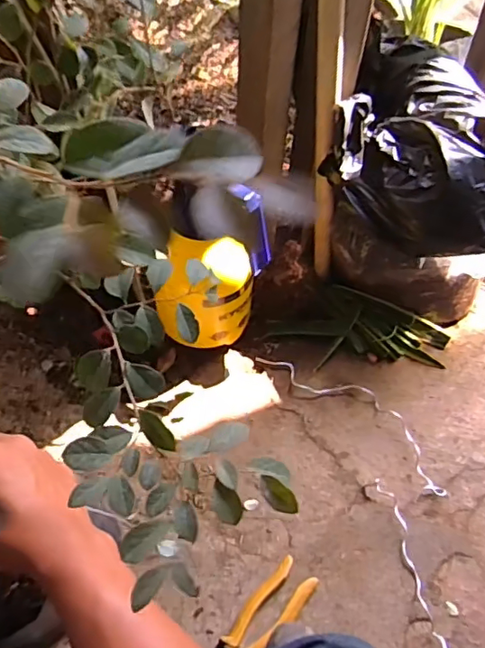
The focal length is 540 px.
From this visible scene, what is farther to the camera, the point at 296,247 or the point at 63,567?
the point at 296,247

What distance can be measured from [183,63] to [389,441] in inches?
40.29

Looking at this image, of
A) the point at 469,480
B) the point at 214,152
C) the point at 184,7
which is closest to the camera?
the point at 214,152

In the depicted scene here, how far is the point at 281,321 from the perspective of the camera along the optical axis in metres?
0.821

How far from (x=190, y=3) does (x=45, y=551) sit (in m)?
1.488

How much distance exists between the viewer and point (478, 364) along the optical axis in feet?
2.458

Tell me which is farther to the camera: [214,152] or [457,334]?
[457,334]

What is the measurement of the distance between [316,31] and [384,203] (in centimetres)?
20.7

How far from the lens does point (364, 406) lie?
2.381ft

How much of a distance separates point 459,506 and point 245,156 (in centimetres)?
60.6

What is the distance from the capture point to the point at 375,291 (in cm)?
77.9

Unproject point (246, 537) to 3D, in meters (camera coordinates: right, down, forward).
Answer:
(0.007, 0.254, 0.637)

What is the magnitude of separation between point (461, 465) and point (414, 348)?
0.608 ft

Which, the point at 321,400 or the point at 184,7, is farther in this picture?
the point at 184,7

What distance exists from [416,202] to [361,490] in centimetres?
35.8

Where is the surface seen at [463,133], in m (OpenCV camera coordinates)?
(0.249, -0.212, 0.594)

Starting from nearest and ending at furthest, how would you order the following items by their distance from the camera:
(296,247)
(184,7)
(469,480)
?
(469,480) → (296,247) → (184,7)

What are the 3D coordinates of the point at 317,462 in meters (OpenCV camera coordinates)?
(0.098, 0.178, 0.681)

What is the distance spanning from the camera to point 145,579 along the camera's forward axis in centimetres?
26.5

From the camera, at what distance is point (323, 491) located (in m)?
0.649

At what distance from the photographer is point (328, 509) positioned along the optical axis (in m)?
0.641

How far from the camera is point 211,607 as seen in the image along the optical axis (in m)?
0.584

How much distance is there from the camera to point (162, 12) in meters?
1.472
